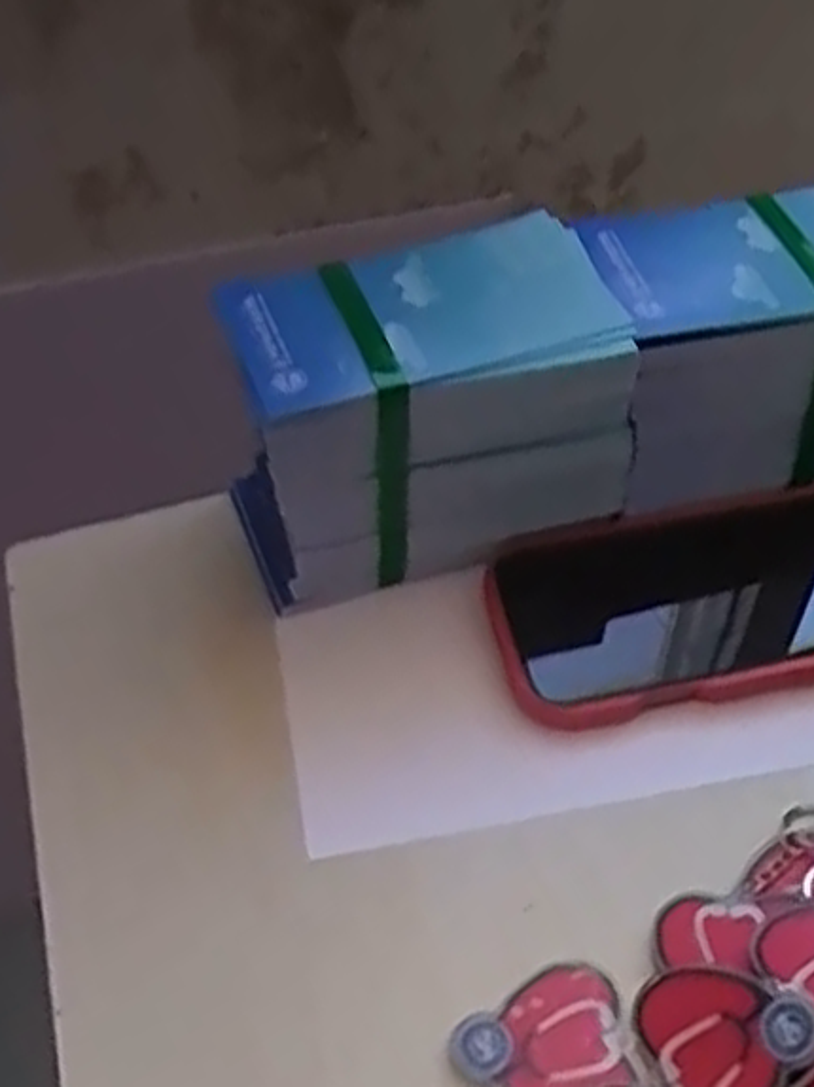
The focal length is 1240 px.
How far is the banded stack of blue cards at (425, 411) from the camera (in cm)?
48.0
